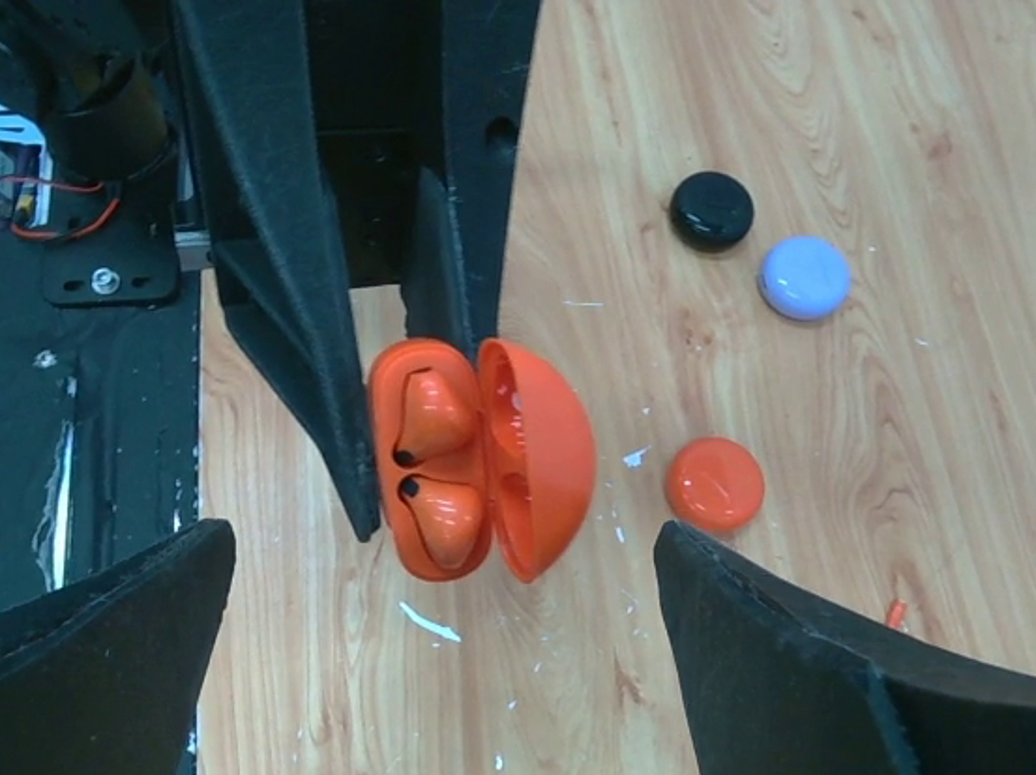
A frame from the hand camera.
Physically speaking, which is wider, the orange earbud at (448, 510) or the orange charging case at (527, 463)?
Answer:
The orange charging case.
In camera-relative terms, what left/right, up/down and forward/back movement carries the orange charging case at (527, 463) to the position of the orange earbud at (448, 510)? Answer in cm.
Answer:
1.4 centimetres to the left, 0.9 centimetres down and 1.0 centimetres forward.
